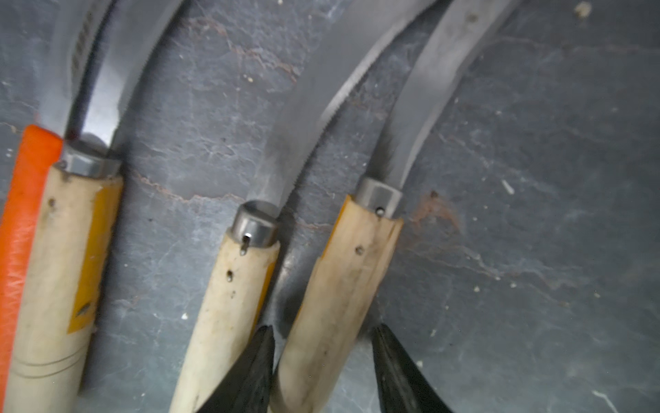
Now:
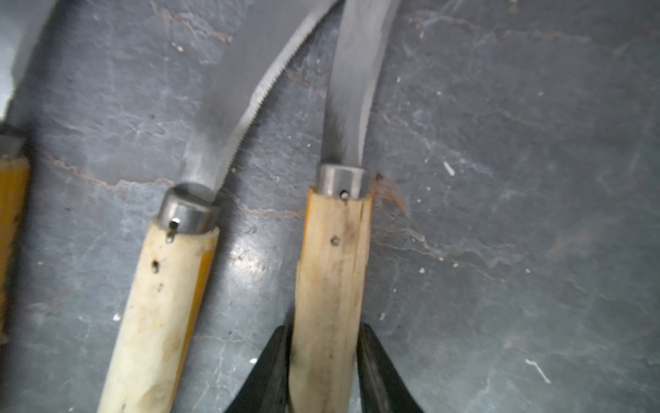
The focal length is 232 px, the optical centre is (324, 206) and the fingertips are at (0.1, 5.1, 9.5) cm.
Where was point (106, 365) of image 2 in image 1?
[177, 358]
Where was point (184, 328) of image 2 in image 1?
[249, 332]
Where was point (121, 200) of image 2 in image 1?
[193, 212]
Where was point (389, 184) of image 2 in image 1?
[444, 202]
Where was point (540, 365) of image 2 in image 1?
[610, 398]
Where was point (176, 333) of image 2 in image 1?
[243, 335]
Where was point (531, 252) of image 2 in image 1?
[602, 276]
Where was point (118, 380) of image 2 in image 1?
[192, 374]
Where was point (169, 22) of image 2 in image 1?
[242, 57]
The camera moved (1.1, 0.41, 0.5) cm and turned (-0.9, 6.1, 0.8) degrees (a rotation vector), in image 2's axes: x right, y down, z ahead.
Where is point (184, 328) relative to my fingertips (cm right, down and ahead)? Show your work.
In image 1: (249, 332)
Lens distortion: small
Without the rotation = (249, 332) rotated by (0.9, -6.1, -0.8) degrees = (223, 334)
Disparity in x = 223 - 184 = 39 px
Pixels from centre = 223 - 324 = -101 px
Depth = (focal length * move right - pixels from centre * move ahead) / disparity = (232 * 1.1 - (-101) * 0.5) / 39 = (255.2 - (-50.5)) / 39 = 305.7 / 39 = 7.8 cm
Right of the camera ≈ -4.7 cm
Down from the camera ≈ 3.9 cm
Offset = (right, down, depth) - fingertips = (-4.7, 3.9, 7.8) - (0.1, 5.1, 9.5) = (-4.8, -1.2, -1.7) cm
Between the fingers? maybe
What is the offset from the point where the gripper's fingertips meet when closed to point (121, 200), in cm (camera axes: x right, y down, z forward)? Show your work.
In image 1: (193, 212)
Lens distortion: small
Without the rotation = (193, 212) rotated by (0.9, -6.1, -0.8) degrees = (158, 211)
Disparity in x = 158 - 121 = 37 px
Pixels from centre = 158 - 324 = -166 px
Depth = (focal length * move right - pixels from centre * move ahead) / disparity = (232 * 1.1 - (-166) * 0.5) / 37 = (255.2 - (-83)) / 37 = 338.2 / 37 = 9.1 cm
Right of the camera = (x - centre x) * depth / focal length = (121 - 324) * 9.1 / 232 = -8.0 cm
Down from the camera = (y - centre y) * depth / focal length = (200 - 206) * 9.1 / 232 = -0.2 cm
Offset = (right, down, depth) - fingertips = (-8.0, -0.2, 9.1) - (0.1, 5.1, 9.5) = (-8.1, -5.3, -0.4) cm
Between the fingers? no
